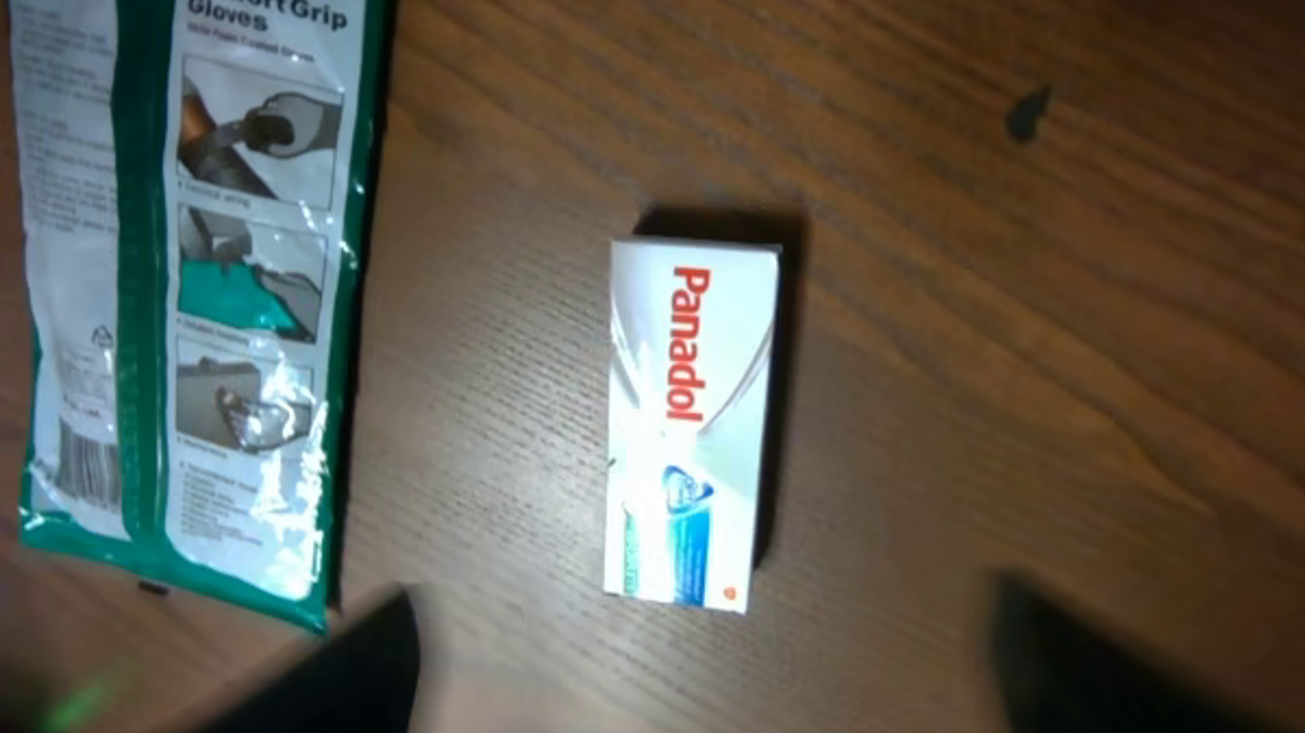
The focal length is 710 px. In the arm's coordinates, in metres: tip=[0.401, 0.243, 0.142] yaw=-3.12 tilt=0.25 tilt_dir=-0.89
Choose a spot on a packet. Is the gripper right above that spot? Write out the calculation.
Packet: at (196, 92)
Spot straight below the gripper: (755, 401)
Gap right in the image ≈ -0.183 m
Gap up in the image ≈ 0.094 m
Image right, in the arm's axes = (cos(yaw), sin(yaw)) = (cos(-3.12), sin(-3.12)) = (-1.000, -0.022)
Image up, in the arm's axes = (-sin(yaw), cos(yaw)) = (0.022, -1.000)
Move = gap right × image right + gap up × image up = -0.183 × (-1.000, -0.022) + 0.094 × (0.022, -1.000) = (0.185, -0.090) m
Target = tip + move = (0.401, 0.243) + (0.185, -0.090) = (0.586, 0.153) m
Distance to move = √(0.185² + (-0.090)²) = 0.206 m
Lined up (within 0.02 m)? 0.206 ≥ 0.02, so no
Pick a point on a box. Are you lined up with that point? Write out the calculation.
Box: at (692, 288)
Spot straight below the gripper: (755, 401)
Gap right in the image ≈ -0.019 m
Gap up in the image ≈ 0.034 m
Image right, in the arm's axes = (cos(yaw), sin(yaw)) = (cos(-3.12), sin(-3.12)) = (-1.000, -0.022)
Image up, in the arm's axes = (-sin(yaw), cos(yaw)) = (0.022, -1.000)
Move = gap right × image right + gap up × image up = -0.019 × (-1.000, -0.022) + 0.034 × (0.022, -1.000) = (0.020, -0.034) m
Target = tip + move = (0.401, 0.243) + (0.020, -0.034) = (0.421, 0.209) m
Distance to move = √(0.020² + (-0.034)²) = 0.039 m
Lined up (within 0.02 m)? 0.039 ≥ 0.02, so no
